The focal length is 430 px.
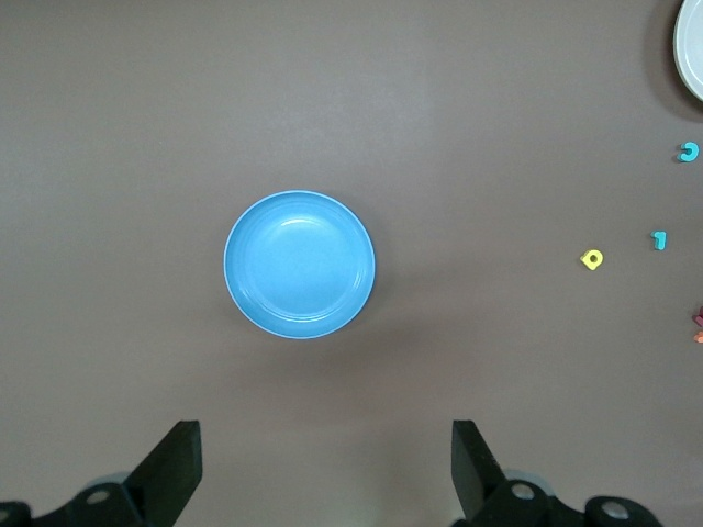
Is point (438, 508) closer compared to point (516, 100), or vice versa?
point (516, 100)

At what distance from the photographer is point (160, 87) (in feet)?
1.767

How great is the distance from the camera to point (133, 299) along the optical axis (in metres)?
0.585

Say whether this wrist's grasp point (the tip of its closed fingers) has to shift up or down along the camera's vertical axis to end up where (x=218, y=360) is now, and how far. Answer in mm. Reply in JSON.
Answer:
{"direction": "down", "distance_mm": 69}

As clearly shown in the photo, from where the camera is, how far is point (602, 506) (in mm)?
97

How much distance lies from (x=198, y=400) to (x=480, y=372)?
411 millimetres

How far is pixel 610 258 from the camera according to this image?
592mm

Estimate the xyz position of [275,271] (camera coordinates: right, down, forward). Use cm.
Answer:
(-10.8, 0.5, 57.7)

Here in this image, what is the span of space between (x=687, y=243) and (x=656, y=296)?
85mm

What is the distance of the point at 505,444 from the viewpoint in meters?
0.636

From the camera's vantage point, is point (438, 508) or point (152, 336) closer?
point (152, 336)

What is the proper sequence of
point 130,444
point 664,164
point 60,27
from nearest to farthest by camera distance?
1. point 60,27
2. point 664,164
3. point 130,444

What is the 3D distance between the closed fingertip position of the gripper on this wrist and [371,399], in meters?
0.474

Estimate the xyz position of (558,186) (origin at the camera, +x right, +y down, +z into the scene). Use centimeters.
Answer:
(27.5, -11.1, 57.3)

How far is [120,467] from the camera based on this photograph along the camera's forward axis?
0.628m

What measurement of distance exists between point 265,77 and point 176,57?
11.4 cm

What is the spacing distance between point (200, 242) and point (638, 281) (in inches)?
24.20

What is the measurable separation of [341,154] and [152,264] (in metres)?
0.296

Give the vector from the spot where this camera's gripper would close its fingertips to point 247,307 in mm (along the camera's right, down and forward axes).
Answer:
(-134, -9, 409)

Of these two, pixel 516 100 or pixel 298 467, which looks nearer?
pixel 516 100

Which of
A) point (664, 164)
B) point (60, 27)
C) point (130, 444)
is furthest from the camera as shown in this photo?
point (130, 444)

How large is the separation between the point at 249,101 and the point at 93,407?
0.487 m

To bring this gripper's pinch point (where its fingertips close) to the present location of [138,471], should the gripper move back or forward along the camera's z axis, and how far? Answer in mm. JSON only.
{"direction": "back", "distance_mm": 48}

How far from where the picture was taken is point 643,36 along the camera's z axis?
54.2cm

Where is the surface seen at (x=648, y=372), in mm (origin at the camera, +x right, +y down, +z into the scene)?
(434, 155, 624)

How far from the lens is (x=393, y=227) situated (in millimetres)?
578

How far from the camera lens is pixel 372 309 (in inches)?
23.46
